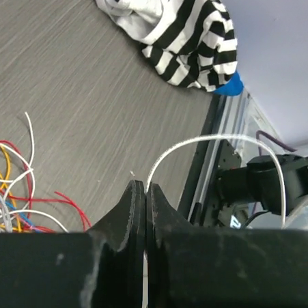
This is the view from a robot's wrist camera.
more distant of the point at [78, 7] / the point at [246, 68] = the point at [246, 68]
farther from viewpoint the point at [19, 21] vs the point at [236, 30] = the point at [236, 30]
measured depth of the point at [305, 145] = 73.9 centimetres
d(the point at [96, 5], the point at [246, 68]) = 39.5 centimetres
the point at [117, 147] depth value = 34.8 centimetres
the point at [96, 5] depth value = 37.8 centimetres
estimated 3D distance, the point at [19, 21] to the point at [305, 145] = 73.3 centimetres
